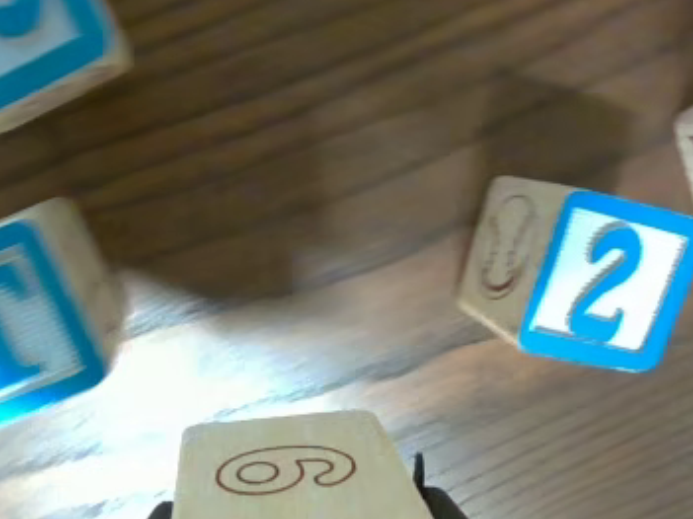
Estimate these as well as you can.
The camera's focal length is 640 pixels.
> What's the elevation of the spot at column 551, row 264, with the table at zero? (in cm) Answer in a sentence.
Relative to the table, the height of the spot at column 551, row 264 is 3.0cm.
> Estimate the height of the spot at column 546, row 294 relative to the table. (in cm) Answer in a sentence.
Measured up from the table, the spot at column 546, row 294 is at 3.0cm.
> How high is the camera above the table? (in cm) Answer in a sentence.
The lens's height over the table is 13.2cm.
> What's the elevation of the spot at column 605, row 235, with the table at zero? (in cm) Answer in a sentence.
Measured up from the table, the spot at column 605, row 235 is at 3.1cm.
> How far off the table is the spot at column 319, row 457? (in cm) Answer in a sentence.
Measured up from the table, the spot at column 319, row 457 is at 5.7cm.
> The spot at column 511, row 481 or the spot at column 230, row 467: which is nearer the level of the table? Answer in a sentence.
Of the spot at column 511, row 481 and the spot at column 230, row 467, the spot at column 511, row 481 is lower.
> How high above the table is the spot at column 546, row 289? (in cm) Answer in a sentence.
The spot at column 546, row 289 is 3.0cm above the table.
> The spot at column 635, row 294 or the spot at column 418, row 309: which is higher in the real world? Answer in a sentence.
The one that's higher is the spot at column 635, row 294.
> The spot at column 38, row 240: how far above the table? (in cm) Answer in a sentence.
The spot at column 38, row 240 is 3.0cm above the table.
